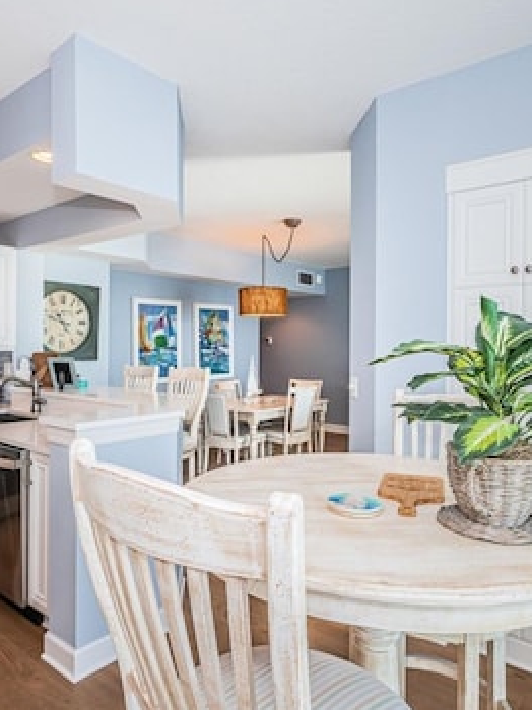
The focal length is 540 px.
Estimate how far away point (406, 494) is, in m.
1.346
